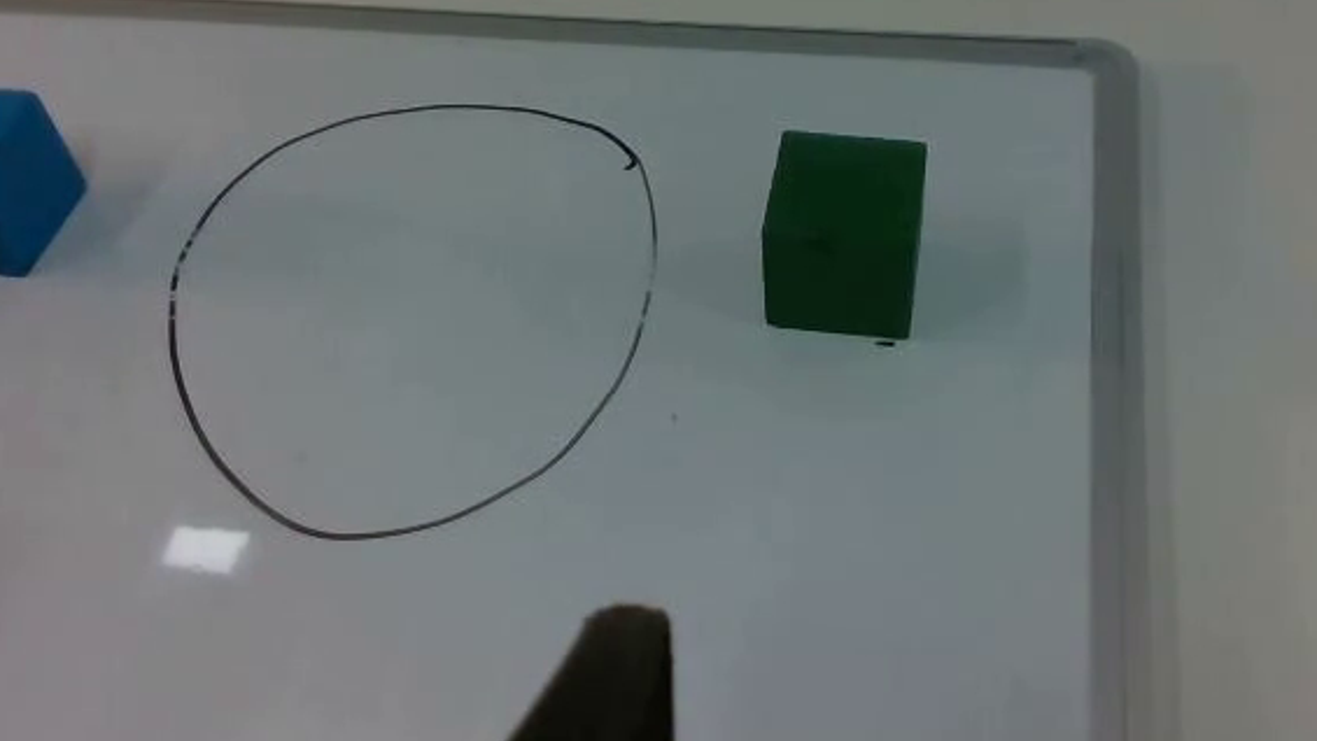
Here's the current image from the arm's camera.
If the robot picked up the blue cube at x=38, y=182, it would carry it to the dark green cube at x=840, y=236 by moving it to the right in the frame.
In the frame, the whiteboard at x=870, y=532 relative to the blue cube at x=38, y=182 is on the right.
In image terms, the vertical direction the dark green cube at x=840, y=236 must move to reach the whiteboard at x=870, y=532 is down.
